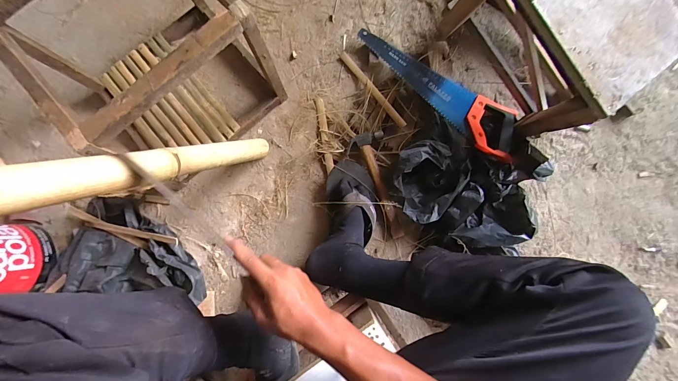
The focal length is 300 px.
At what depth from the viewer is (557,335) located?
1.168 feet

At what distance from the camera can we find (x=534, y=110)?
0.67 metres

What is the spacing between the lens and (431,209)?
0.64m

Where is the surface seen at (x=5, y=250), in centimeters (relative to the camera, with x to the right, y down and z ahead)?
(-60.9, 10.9, 55.2)

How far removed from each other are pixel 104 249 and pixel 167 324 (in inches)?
14.48

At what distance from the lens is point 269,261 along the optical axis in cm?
40.8

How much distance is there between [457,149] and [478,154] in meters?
0.04

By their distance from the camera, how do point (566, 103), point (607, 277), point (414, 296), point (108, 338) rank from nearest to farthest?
1. point (108, 338)
2. point (607, 277)
3. point (414, 296)
4. point (566, 103)

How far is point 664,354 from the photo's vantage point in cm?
65.6

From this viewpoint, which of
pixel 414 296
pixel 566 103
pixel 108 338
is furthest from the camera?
pixel 566 103

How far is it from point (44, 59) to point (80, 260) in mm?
390

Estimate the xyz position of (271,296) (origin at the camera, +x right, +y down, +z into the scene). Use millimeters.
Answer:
(-82, 128, 367)

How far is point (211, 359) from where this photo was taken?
1.392 ft

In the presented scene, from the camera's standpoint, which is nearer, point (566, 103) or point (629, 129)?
point (566, 103)

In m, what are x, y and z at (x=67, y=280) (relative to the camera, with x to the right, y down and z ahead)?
(-0.530, 0.176, 0.590)

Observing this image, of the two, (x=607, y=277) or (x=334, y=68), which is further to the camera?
(x=334, y=68)

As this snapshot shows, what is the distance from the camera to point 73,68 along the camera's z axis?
0.61 m

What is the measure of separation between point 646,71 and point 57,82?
4.039 ft

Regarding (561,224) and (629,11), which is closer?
(629,11)

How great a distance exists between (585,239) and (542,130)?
0.924ft

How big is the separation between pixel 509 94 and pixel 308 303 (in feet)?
2.22

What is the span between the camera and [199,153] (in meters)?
0.47

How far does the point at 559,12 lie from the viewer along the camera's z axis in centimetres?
48.5
